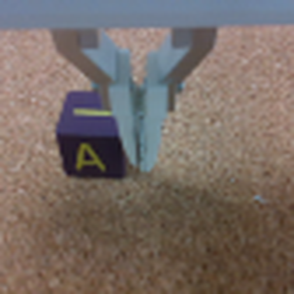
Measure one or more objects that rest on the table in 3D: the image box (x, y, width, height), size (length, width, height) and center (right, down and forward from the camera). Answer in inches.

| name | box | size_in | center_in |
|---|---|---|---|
| purple letter block | [56, 91, 70, 87] | [1.4, 1.3, 1.4] | [-1.1, -0.2, 8.2] |

